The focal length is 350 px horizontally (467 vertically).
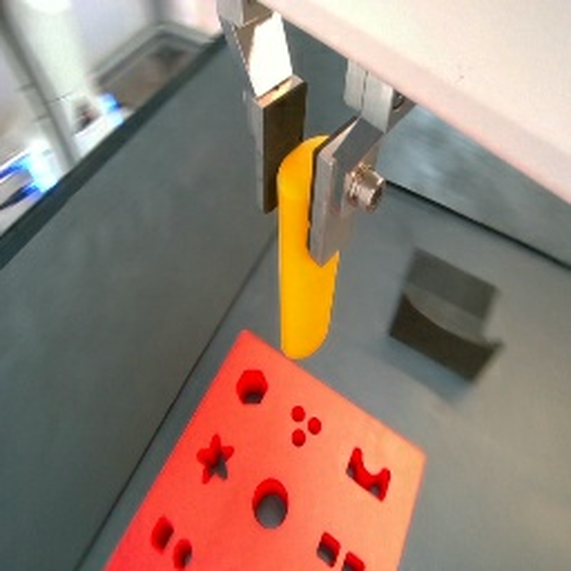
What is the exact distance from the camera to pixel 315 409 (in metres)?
0.384

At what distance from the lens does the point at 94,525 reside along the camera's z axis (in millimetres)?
368

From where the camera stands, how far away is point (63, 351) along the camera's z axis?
1.179 ft

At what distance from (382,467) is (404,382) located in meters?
0.122

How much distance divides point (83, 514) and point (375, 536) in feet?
0.978

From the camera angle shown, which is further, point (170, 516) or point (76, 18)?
point (76, 18)

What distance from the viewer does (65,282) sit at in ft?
1.195

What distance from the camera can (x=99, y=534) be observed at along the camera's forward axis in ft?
1.222

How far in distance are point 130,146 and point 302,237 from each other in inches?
13.63

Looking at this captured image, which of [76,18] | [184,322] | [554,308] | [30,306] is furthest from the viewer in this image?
[76,18]

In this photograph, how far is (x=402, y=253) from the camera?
55.4 centimetres

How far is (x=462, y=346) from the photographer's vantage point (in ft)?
1.398

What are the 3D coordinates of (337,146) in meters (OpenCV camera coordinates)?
(0.018, -0.033, 0.107)

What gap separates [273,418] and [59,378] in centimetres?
22.4

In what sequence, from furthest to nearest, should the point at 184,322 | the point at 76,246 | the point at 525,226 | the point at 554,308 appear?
the point at 525,226, the point at 554,308, the point at 184,322, the point at 76,246

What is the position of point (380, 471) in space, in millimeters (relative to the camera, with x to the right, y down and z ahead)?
(105, 142, 359)

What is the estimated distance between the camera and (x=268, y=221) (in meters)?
0.558

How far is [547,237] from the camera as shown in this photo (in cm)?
54.2

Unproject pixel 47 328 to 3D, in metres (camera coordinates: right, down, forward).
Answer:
(-0.235, 0.031, 0.352)

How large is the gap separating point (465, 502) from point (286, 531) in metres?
0.209

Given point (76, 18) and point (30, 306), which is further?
point (76, 18)

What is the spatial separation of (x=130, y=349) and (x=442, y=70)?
1.319 feet

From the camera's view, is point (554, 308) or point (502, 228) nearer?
point (554, 308)
